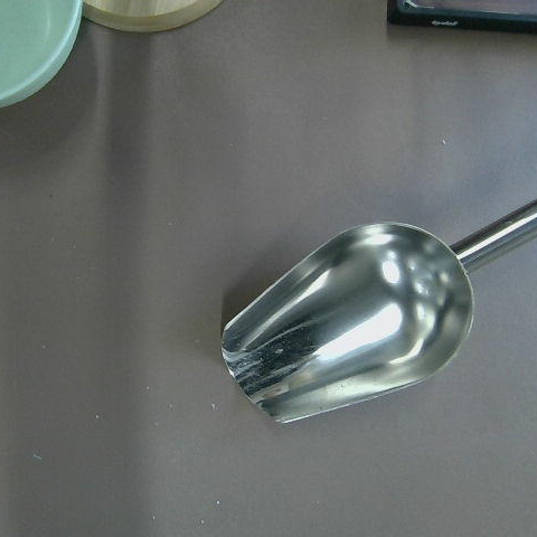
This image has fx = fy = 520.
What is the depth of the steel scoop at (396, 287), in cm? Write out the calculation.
True size ~ 9.4 cm
Opposite edges: (374, 224), (427, 376)
Size in the image = sqrt((427 - 374)**2 + (376 - 224)**2) = 161 px
Depth = focal length * true size / size in the image = 520 * 9.4 / 161 = 30.4 cm
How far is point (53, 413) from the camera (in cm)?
33.4
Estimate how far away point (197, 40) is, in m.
0.330
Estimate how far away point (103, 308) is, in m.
0.333
